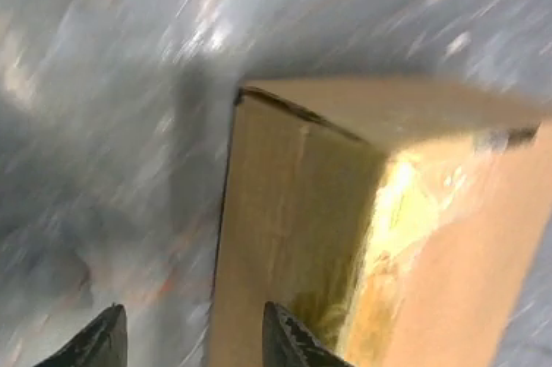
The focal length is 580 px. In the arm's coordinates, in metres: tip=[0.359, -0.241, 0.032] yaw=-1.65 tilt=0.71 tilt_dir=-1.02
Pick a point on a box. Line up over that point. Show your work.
Box: pixel (388, 201)
Going straight down, the gripper lands at: (149, 285)
Offset right in the image ≈ 0.028 m
Offset up in the image ≈ 0.038 m
Image right, in the arm's axes = (cos(yaw), sin(yaw)) = (cos(-1.65), sin(-1.65)) = (-0.079, -0.997)
Image up, in the arm's axes = (-sin(yaw), cos(yaw)) = (0.997, -0.079)
Move = offset right × image right + offset up × image up = 0.028 × (-0.079, -0.997) + 0.038 × (0.997, -0.079) = (0.036, -0.031) m
Target = tip + move = (0.359, -0.241) + (0.036, -0.031) = (0.395, -0.272) m
Distance to move = √(0.036² + (-0.031)²) = 0.048 m
Already lined up (within 0.02 m)? 0.048 ≥ 0.02, so no
